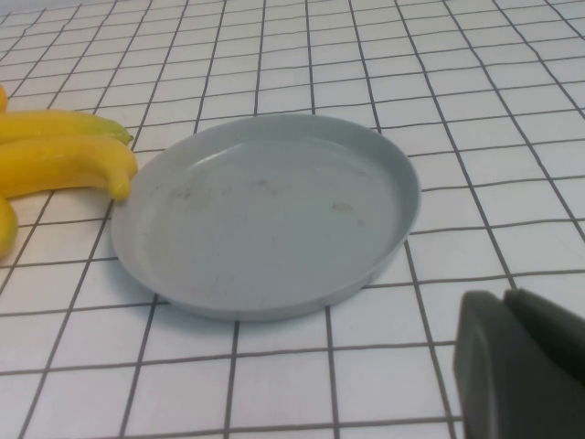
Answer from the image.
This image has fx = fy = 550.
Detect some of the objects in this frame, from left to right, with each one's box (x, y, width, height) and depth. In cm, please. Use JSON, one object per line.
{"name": "yellow banana", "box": [0, 110, 133, 35], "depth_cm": 42.0}
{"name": "yellow banana", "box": [0, 135, 137, 65], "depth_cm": 38.9}
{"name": "gray plate", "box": [112, 114, 308, 206], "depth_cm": 35.6}

